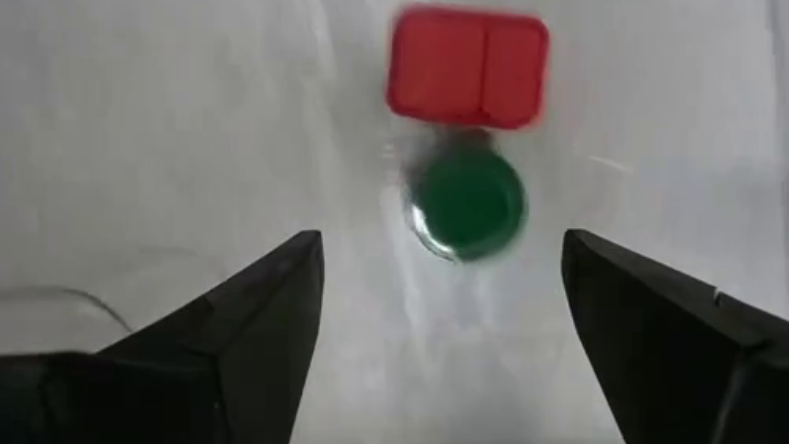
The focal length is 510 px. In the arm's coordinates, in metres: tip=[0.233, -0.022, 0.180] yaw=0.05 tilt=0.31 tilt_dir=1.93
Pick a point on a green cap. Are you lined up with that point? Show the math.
Green cap: pixel (468, 200)
Spot straight below the gripper: (447, 198)
Offset right in the image ~ 0.008 m
Offset up in the image ~ 0.000 m
Image right, in the arm's axes = (cos(yaw), sin(yaw)) = (cos(0.05), sin(0.05)) = (0.999, 0.050)
Image up, in the arm's axes = (-sin(yaw), cos(yaw)) = (-0.050, 0.999)
Move = offset right * image right + offset up * image up = 0.008 * (0.999, 0.050) + 0.000 * (-0.050, 0.999) = (0.008, 0.000) m
Target = tip + move = (0.233, -0.022) + (0.008, 0.000) = (0.241, -0.022) m
Length of the move = sqrt(0.008**2 + 0.000**2) = 0.008 m
Lined up (within 0.02 m)? 0.008 < 0.02, so yes
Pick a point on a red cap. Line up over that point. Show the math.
Red cap: pixel (468, 68)
Spot straight below the gripper: (447, 198)
Offset right in the image ~ 0.008 m
Offset up in the image ~ 0.052 m
Image right, in the arm's axes = (cos(yaw), sin(yaw)) = (cos(0.05), sin(0.05)) = (0.999, 0.050)
Image up, in the arm's axes = (-sin(yaw), cos(yaw)) = (-0.050, 0.999)
Move = offset right * image right + offset up * image up = 0.008 * (0.999, 0.050) + 0.052 * (-0.050, 0.999) = (0.005, 0.052) m
Target = tip + move = (0.233, -0.022) + (0.005, 0.052) = (0.238, 0.030) m
Length of the move = sqrt(0.005**2 + 0.052**2) = 0.052 m
Lined up before moving (within 0.02 m)? 0.052 >= 0.02, so no
